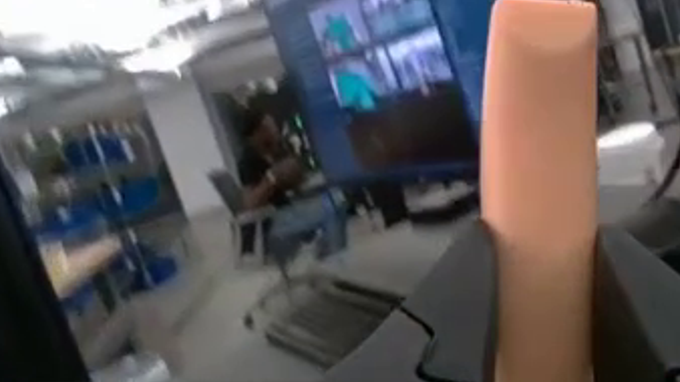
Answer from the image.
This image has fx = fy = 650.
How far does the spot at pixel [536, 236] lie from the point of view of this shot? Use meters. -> 0.093 m
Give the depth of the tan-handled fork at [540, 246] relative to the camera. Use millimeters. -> 93 mm
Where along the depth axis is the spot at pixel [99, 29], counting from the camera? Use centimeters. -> 428.6 cm
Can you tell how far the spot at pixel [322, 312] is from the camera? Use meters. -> 1.148 m
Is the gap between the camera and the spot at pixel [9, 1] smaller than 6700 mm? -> Yes
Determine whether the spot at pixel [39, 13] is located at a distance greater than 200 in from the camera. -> No
